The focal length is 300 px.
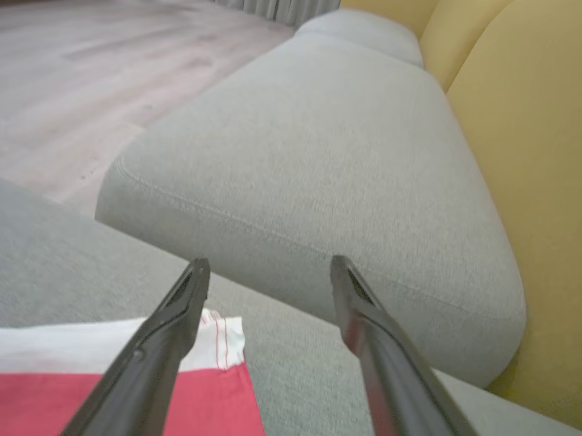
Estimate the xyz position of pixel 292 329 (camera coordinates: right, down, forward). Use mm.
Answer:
(1, 80, 209)

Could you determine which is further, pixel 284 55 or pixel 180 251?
pixel 284 55

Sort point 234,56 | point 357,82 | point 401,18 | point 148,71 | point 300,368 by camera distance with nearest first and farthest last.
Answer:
1. point 300,368
2. point 357,82
3. point 148,71
4. point 234,56
5. point 401,18

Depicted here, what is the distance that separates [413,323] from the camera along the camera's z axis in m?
0.330

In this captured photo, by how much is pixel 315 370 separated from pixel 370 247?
0.178 m

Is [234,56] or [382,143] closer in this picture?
[382,143]

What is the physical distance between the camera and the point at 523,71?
0.684 m

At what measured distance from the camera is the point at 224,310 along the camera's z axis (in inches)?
8.06

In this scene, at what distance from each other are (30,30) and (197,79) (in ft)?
3.010

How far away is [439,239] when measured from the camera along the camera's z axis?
368mm

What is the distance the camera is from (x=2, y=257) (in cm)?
17.7

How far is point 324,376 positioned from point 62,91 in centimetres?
138.4

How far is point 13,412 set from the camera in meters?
0.119

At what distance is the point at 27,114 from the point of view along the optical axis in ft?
3.031

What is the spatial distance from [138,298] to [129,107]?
115.9 cm

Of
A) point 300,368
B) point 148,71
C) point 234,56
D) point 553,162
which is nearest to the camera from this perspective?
point 300,368

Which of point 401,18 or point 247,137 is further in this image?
point 401,18

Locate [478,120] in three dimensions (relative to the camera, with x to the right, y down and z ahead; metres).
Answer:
(0.462, -0.241, 0.793)

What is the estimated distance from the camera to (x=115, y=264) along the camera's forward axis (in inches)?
7.93

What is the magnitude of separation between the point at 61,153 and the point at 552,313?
1125mm

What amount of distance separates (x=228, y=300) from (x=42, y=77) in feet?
4.728

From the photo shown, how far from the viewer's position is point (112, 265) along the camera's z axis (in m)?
0.200

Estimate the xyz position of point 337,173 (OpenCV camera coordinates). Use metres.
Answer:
(0.059, -0.056, 0.396)
